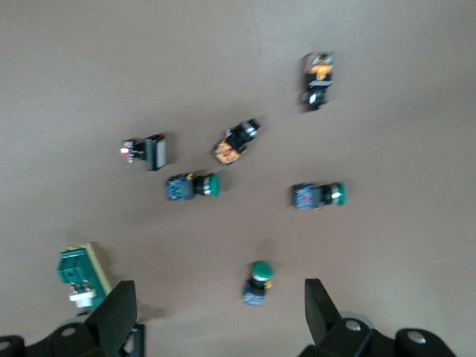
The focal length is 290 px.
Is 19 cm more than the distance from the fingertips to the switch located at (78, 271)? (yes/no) No
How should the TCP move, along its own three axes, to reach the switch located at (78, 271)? 25.3 cm to the left, then 12.8 cm down, then 29.8 cm forward
